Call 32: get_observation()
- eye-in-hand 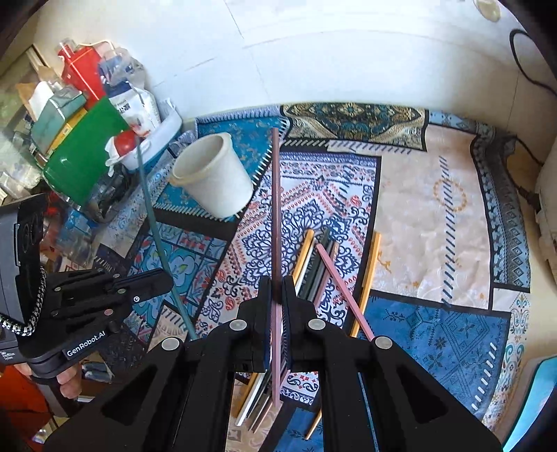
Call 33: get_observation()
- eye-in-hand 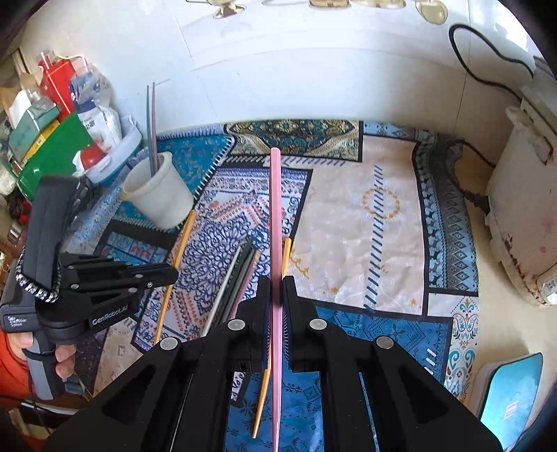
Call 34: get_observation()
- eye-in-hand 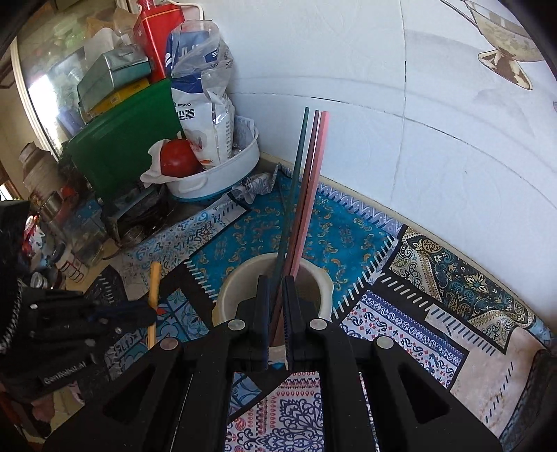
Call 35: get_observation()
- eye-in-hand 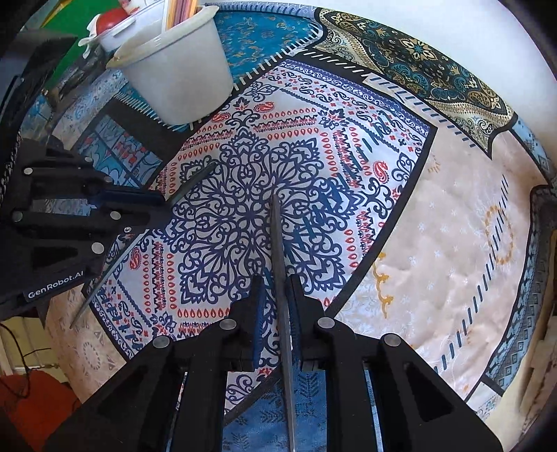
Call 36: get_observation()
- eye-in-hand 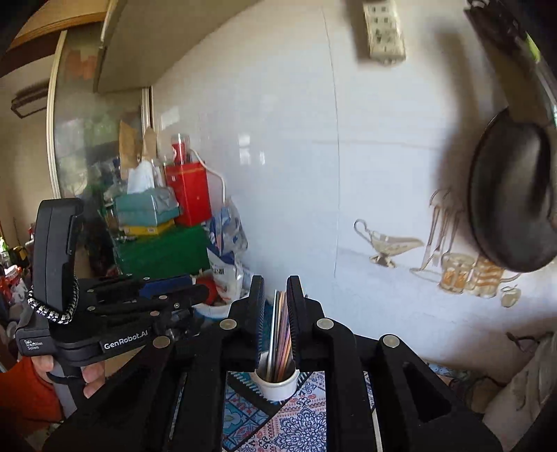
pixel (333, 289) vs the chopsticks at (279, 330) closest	the chopsticks at (279, 330)
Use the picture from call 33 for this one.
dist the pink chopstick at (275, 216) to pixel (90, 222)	52.5 centimeters
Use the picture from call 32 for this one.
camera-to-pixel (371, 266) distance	20.9 centimeters
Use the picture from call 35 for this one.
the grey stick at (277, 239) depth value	13.3 centimeters
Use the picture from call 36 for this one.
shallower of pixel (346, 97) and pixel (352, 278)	pixel (346, 97)
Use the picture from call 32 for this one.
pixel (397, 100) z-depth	25.1 centimeters
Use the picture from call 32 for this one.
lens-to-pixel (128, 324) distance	27.8 centimeters
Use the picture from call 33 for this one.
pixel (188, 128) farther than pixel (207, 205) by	8.5 centimeters
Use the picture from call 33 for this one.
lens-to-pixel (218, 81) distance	31.4 centimeters
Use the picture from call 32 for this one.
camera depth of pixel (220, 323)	23.6 centimeters
